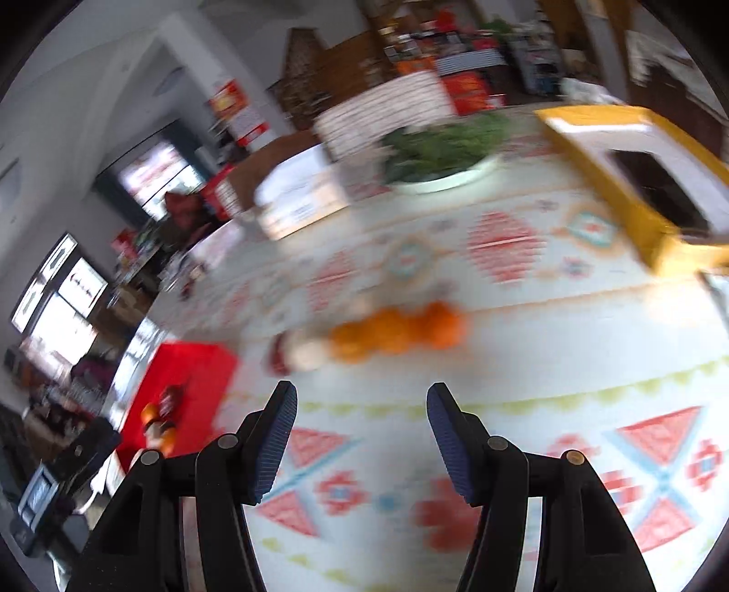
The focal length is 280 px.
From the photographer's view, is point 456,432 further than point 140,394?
No

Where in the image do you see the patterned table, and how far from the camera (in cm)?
(524,374), 14.8 cm

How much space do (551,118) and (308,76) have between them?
13.851ft

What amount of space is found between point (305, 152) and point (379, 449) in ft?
1.35

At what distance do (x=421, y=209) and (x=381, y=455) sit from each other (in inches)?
10.48

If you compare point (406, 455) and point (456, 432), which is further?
point (406, 455)

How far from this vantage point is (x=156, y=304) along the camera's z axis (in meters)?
0.77

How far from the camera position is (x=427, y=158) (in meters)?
0.30

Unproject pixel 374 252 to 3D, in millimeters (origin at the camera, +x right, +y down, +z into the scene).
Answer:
(15, -68, 302)

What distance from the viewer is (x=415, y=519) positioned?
0.418ft

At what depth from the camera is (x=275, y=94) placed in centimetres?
241.0

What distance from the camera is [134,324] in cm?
353.9

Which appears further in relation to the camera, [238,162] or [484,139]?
[238,162]

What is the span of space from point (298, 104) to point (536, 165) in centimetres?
361.6

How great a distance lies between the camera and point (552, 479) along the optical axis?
5.7 centimetres

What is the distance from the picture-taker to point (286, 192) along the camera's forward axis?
1.353 ft

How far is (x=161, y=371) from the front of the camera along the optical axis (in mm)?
397

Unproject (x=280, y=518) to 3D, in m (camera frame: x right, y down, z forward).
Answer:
(-0.059, 0.152, 0.162)
